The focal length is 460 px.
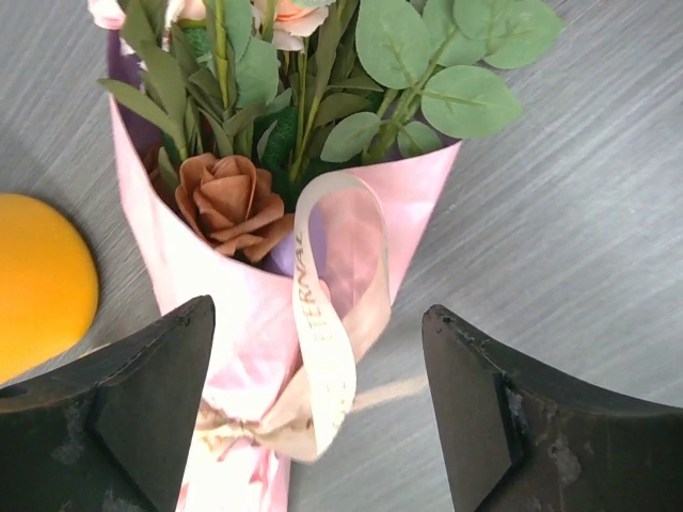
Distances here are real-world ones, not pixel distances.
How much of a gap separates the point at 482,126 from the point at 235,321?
14.4 cm

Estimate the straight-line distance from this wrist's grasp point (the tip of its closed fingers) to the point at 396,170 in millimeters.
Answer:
90

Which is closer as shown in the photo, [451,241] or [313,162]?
[313,162]

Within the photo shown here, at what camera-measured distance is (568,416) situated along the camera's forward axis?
6.3 cm

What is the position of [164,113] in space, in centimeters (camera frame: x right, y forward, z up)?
(-7.6, 19.5, 6.1)

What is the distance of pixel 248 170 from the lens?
0.655 feet

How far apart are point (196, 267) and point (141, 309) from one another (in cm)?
15.5

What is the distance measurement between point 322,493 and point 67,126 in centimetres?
31.2

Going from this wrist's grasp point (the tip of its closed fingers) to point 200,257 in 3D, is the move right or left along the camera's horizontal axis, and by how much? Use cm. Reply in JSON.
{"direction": "left", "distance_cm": 5.3}

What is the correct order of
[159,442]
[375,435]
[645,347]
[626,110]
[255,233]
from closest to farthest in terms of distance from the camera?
[159,442], [255,233], [626,110], [645,347], [375,435]

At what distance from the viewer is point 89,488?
0.234 feet

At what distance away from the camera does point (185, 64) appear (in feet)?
0.608

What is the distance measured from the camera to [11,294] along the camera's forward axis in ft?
0.843

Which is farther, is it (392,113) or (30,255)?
(30,255)

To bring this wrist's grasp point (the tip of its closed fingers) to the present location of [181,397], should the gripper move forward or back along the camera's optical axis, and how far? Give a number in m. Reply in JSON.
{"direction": "back", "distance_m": 0.032}

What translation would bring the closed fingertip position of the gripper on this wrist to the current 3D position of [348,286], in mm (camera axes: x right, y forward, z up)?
(12, 90, 2)

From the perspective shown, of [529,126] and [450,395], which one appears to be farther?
[529,126]

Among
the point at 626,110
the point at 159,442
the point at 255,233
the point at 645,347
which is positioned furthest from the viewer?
the point at 645,347

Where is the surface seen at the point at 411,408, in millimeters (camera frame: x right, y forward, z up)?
(45, 298, -98)

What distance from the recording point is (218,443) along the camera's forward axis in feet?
0.871

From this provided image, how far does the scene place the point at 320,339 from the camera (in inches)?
8.75

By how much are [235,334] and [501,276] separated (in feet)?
0.496

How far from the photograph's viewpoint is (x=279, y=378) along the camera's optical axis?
24.6 cm

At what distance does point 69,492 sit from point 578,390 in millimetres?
83

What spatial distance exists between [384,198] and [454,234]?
2.56 inches

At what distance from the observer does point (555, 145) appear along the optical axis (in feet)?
0.795

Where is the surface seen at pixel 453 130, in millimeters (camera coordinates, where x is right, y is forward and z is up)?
(51, 215, 58)
